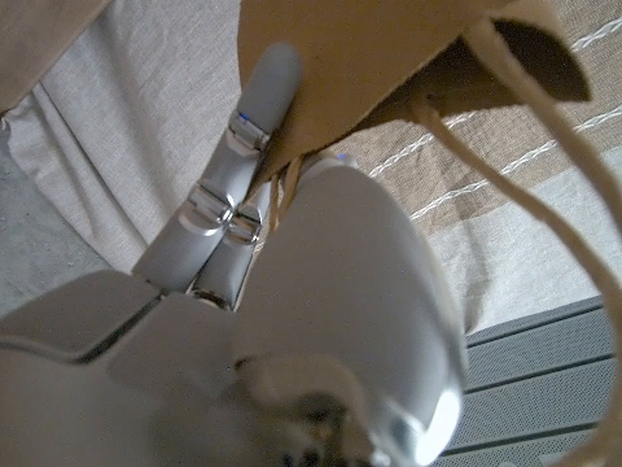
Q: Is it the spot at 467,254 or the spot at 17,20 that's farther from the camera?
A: spot at 467,254
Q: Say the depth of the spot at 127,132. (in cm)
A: 51.5
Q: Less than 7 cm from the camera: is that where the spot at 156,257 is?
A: no
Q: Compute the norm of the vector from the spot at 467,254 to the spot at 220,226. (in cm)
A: 57.3
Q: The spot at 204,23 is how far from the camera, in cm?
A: 42.4
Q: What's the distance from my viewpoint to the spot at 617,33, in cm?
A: 40.0
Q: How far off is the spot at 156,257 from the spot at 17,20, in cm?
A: 45.3
